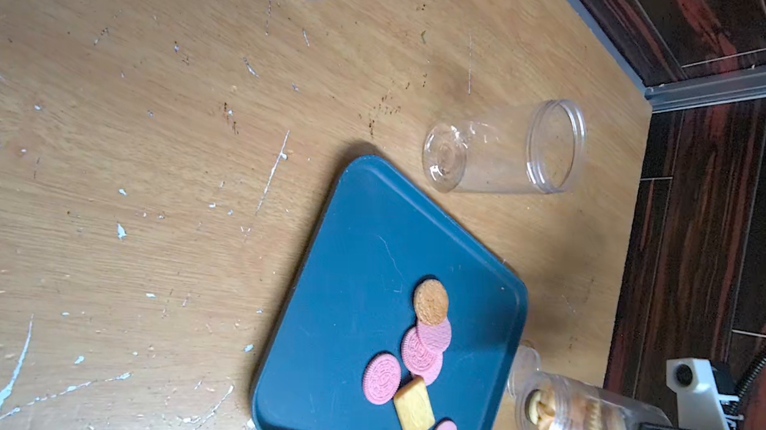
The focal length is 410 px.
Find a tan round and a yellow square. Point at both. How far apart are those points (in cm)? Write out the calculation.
Tan round: pixel (430, 303), depth ≈ 39.1 cm
Yellow square: pixel (414, 410), depth ≈ 39.2 cm
Offset in the image plane ≈ 9.6 cm
Depth offset = 39.2 - 39.1 = 0.1 cm
Straight-line distance = √(offset in the image plane² + depth offset²) = √(9.6² + 0.1²) = 9.6 cm
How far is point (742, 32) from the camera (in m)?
0.537
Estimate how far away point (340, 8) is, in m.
0.310
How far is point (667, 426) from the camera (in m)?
0.357
